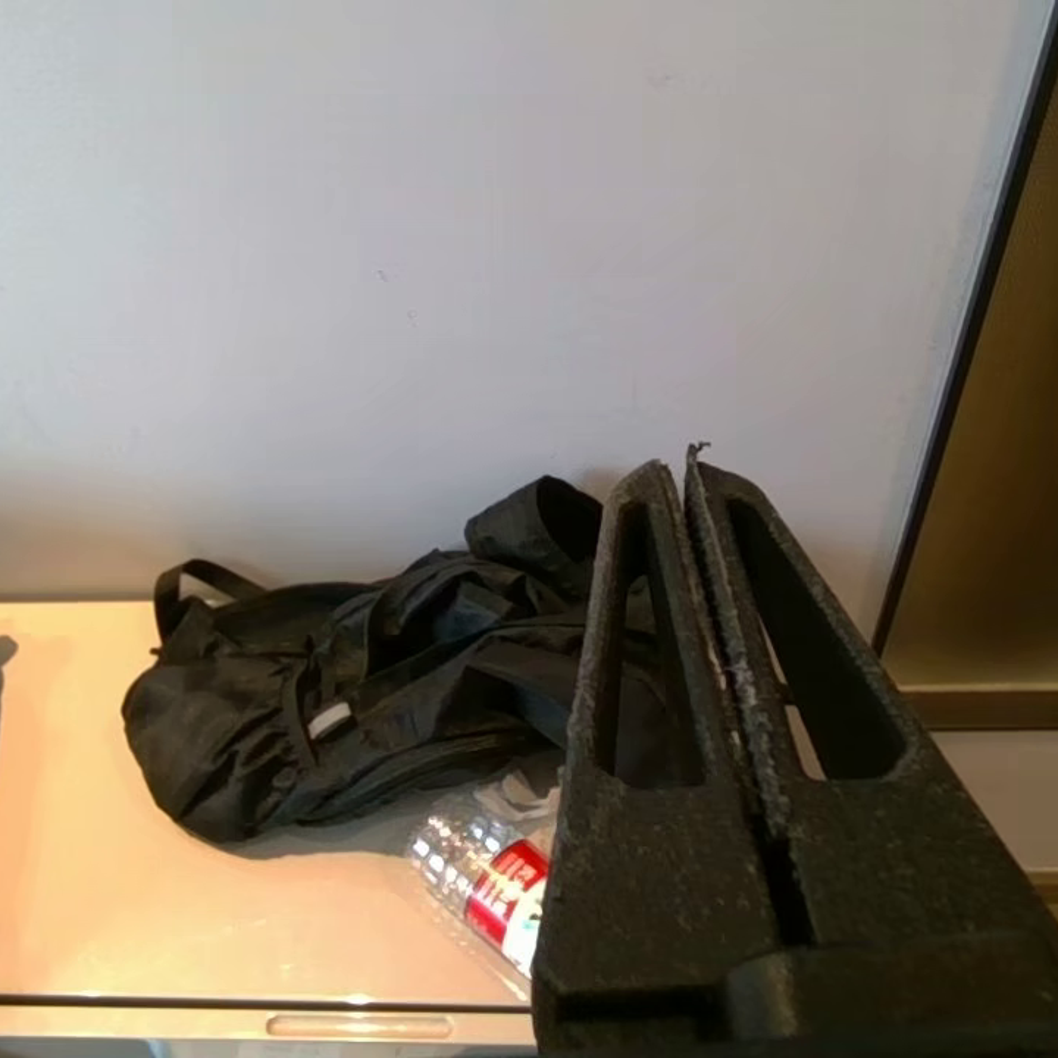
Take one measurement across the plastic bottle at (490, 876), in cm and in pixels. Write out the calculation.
True size ≈ 7.1 cm
Edge pixels: (458, 917), (525, 835)
Apparent size = √((525 - 458)² + (917 - 835)²) = 106 px
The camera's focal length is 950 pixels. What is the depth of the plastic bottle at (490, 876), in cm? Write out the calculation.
Depth = focal length · true size / apparent size = 950 · 7.1 / 106 = 63.6 cm
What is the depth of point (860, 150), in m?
0.538
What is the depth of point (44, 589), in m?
0.893
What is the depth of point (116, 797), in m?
0.729
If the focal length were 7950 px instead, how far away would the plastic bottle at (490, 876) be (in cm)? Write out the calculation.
Depth = focal length · true size / apparent size = 7950 · 7.1 / 106 = 532.5 cm
